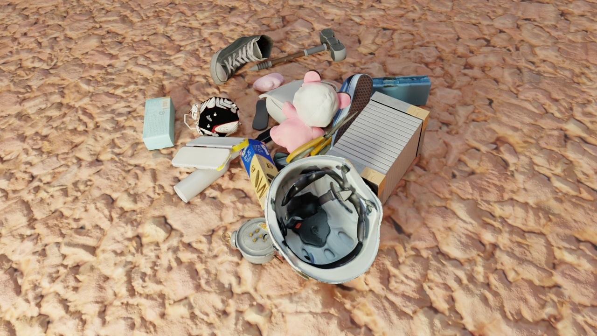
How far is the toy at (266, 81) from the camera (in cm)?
131.5
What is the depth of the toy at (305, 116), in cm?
109.4
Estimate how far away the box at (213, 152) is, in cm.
111.3
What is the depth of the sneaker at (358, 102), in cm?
115.8
